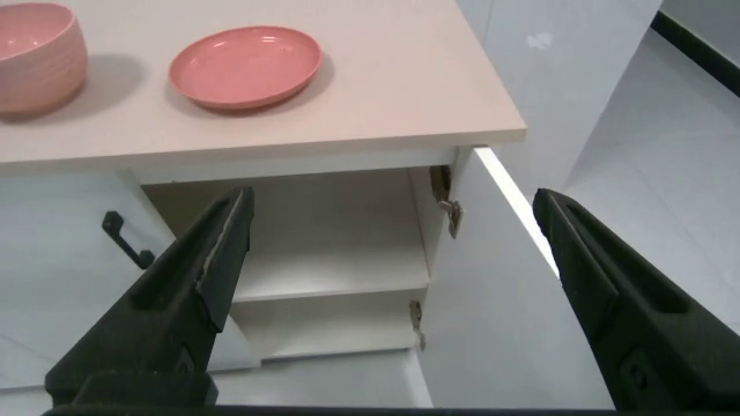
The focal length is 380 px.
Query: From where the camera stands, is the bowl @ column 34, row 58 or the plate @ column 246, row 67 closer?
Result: Should be the bowl.
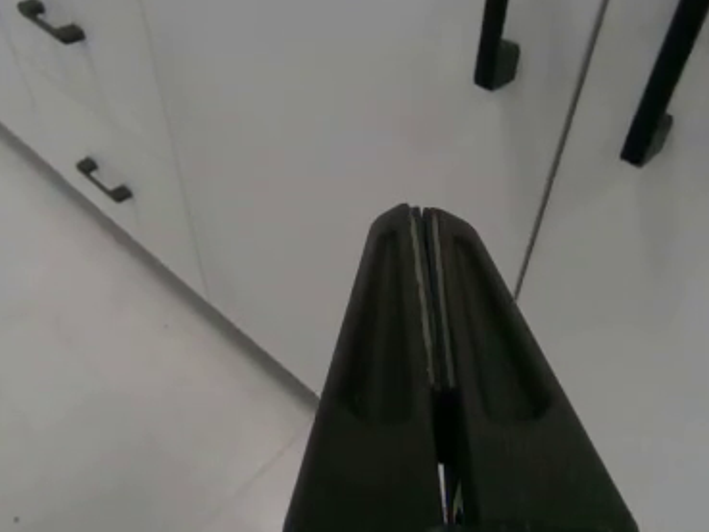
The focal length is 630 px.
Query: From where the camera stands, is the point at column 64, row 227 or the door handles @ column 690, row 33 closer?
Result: Should be the door handles @ column 690, row 33.
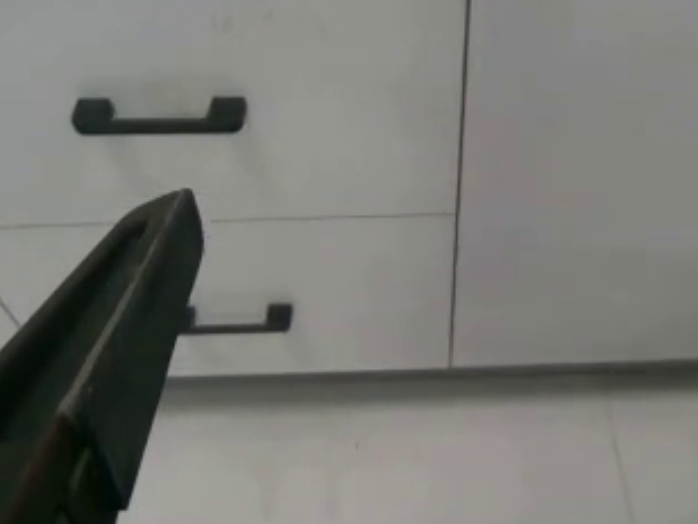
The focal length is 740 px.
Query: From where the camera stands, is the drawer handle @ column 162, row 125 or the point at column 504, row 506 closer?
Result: Should be the drawer handle @ column 162, row 125.
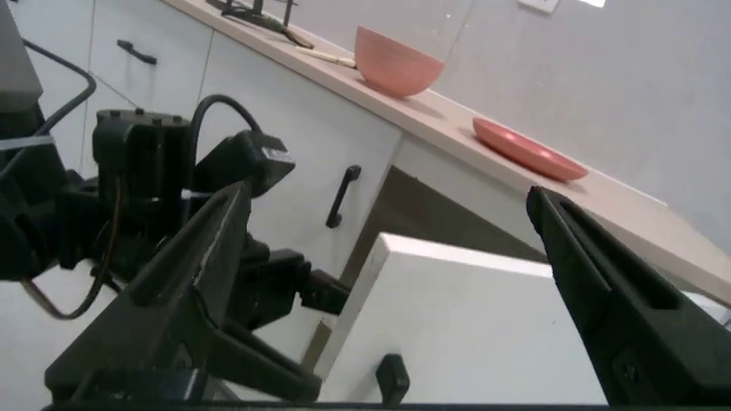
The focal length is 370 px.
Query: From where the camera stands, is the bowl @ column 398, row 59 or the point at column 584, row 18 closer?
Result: Should be the bowl @ column 398, row 59.
